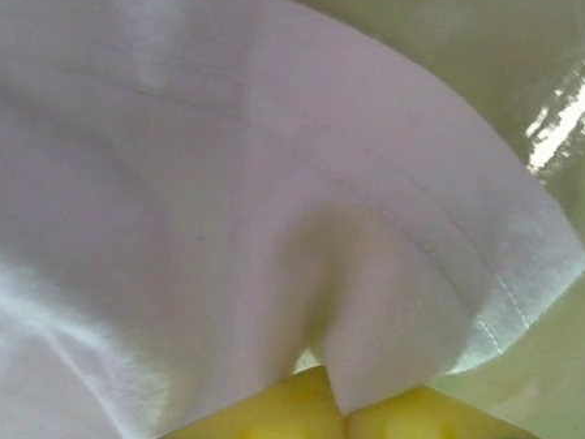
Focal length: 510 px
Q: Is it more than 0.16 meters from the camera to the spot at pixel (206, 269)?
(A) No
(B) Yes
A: A
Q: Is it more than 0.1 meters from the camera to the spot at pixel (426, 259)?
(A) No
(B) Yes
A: A
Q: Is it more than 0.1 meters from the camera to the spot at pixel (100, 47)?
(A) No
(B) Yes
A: A
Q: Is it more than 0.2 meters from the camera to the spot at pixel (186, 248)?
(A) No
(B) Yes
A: A
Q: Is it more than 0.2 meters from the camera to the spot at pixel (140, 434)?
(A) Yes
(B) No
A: B
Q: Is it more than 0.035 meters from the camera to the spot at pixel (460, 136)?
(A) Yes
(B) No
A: A
